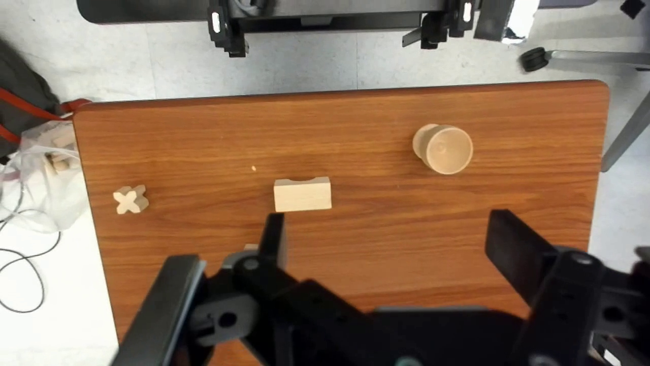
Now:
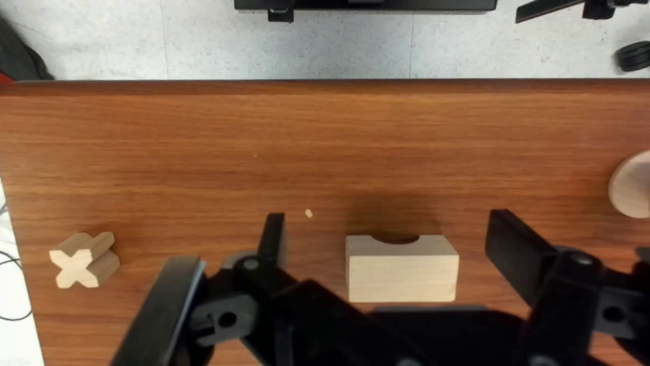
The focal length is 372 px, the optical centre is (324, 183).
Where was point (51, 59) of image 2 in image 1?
[54, 81]
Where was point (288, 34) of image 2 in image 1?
[254, 53]
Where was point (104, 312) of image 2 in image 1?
[140, 233]
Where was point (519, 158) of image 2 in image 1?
[362, 132]
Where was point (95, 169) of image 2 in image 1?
[134, 149]
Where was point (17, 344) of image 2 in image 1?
[29, 334]
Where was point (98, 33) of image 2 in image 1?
[94, 58]
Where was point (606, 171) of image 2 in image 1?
[409, 136]
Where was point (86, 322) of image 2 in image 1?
[129, 240]
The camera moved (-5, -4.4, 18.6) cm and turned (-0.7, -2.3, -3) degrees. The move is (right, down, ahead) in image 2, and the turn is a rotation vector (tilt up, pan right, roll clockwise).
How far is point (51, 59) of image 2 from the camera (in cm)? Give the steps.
Same point in image 1: (54, 81)
Lens distortion: small
Corrected for the turn = (54, 81) rotated by (0.7, 2.3, 3) degrees = (81, 66)
Parallax in x = 81 - 51 = 30 px
Pixels from centre = 81 - 324 = -243 px
Depth = (focal length × move right - pixels from centre × move ahead) / parallax = (372 × (-5) - (-243) × 18.6) / 30 = (-1860 - (-4519.8)) / 30 = 2659.8 / 30 = 88.7 cm
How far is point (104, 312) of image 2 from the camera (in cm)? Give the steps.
Same point in image 1: (140, 233)
Lens distortion: small
Corrected for the turn = (140, 233) rotated by (0.7, 2.3, 3) degrees = (156, 218)
Parallax in y = 218 - 312 = -94 px
Pixels from centre = 218 - 183 = 35 px
Depth = (focal length × move down - pixels from centre × move ahead) / parallax = (372 × (-4.4) - 35 × 18.6) / (-94) = (-1636.8 - 651) / (-94) = -2287.8 / (-94) = 24.3 cm
